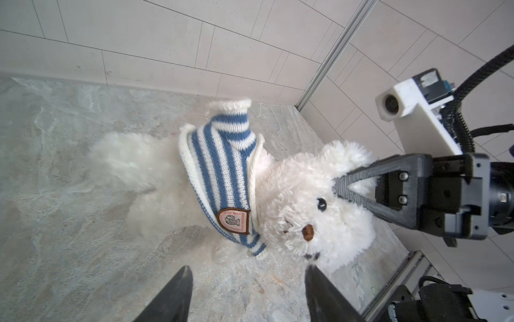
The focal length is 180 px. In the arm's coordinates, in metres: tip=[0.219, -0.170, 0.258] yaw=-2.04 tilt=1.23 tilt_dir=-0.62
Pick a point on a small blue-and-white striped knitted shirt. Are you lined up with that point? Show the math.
Small blue-and-white striped knitted shirt: at (216, 146)
Spot straight below the gripper: below the image
Gap right in the image: about -0.024 m
Gap up in the image: about 0.098 m
Image right, in the arm's axes = (cos(yaw), sin(yaw)) = (cos(-2.04), sin(-2.04)) = (-0.452, -0.892)
Image up, in the arm's axes = (-sin(yaw), cos(yaw)) = (0.892, -0.452)
Move = gap right * image right + gap up * image up = -0.024 * (-0.452, -0.892) + 0.098 * (0.892, -0.452) = (0.098, -0.023) m
Goal = tip + move = (0.219, -0.170) + (0.098, -0.023) = (0.317, -0.193) m
Length of the move = sqrt(0.098^2 + (-0.023)^2) = 0.101 m
Lined up (within 0.02 m)? 0.101 >= 0.02, so no
